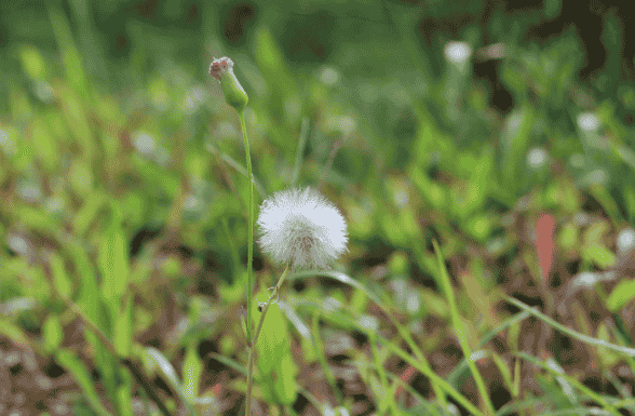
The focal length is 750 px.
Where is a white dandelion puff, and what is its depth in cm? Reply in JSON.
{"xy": [301, 229], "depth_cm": 18.1}
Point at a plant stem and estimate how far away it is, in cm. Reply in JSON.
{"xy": [248, 258], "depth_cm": 17.5}
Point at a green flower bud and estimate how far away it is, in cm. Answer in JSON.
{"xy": [229, 82], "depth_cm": 17.1}
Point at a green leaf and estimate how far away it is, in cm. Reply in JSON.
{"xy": [113, 263], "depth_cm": 26.1}
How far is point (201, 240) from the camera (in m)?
0.34
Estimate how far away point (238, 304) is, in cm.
29.0
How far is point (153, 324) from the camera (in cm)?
29.2
